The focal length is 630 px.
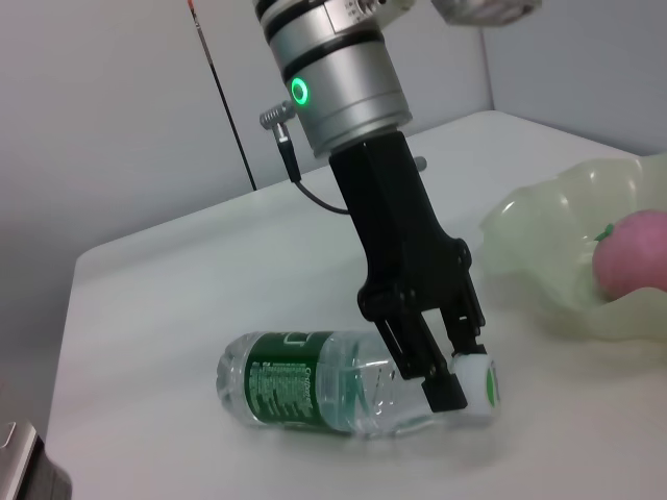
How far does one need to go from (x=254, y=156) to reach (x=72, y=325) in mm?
352

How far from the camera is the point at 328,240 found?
666 mm

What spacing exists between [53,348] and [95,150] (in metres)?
0.286

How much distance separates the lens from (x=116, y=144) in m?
0.806

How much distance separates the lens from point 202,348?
538 millimetres

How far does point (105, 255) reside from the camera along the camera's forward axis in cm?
78.2

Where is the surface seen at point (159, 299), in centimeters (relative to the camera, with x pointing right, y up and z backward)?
(-18.2, -4.9, -64.1)

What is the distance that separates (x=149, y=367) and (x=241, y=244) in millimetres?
215

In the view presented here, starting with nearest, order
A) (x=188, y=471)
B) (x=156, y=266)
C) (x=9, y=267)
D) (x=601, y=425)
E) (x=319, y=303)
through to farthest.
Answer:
(x=601, y=425) < (x=188, y=471) < (x=319, y=303) < (x=156, y=266) < (x=9, y=267)

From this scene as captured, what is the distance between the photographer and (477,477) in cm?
34.7

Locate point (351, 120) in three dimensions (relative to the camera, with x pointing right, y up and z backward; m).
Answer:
(0.005, 0.062, -0.299)

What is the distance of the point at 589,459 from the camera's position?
1.112 feet

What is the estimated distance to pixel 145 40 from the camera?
0.770m

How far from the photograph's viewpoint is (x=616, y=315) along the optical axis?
369 mm

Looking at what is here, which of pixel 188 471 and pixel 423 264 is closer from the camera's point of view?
pixel 423 264

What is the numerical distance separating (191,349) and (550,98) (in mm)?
531

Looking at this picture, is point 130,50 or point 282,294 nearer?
point 282,294

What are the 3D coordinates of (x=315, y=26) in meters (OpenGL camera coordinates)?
(-0.012, 0.105, -0.296)

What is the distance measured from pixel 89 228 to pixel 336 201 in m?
0.336

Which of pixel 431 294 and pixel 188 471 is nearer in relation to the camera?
pixel 431 294

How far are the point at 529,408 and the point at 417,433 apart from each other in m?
0.069

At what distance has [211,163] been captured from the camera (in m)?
0.857

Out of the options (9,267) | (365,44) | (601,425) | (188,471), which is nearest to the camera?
(365,44)
